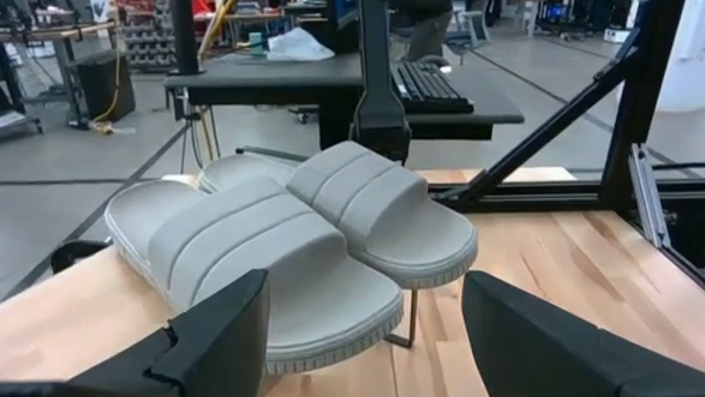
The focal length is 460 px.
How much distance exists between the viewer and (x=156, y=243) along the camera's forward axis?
26.3 centimetres

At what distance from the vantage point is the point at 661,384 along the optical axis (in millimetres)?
59

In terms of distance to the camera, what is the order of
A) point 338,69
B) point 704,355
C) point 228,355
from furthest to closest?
point 338,69 → point 704,355 → point 228,355

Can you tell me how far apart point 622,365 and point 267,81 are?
1.00 metres

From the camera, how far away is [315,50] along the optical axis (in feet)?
3.94

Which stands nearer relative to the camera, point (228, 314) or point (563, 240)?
point (228, 314)

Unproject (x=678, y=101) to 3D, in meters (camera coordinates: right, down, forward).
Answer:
(2.409, -0.720, 3.518)

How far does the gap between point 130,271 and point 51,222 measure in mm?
2326

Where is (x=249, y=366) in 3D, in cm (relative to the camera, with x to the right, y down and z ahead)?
(-2.0, 3.2, 8.6)

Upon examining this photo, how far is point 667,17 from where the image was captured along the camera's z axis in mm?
592

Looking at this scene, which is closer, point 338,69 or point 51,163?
point 338,69

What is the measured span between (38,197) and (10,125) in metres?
1.39

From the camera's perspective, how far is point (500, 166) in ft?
2.33

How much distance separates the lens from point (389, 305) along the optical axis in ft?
0.80

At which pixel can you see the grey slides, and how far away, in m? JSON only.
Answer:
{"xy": [293, 239], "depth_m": 0.261}

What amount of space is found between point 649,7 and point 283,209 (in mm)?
573

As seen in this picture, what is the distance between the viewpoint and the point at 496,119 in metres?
0.98

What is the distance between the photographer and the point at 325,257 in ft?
0.85
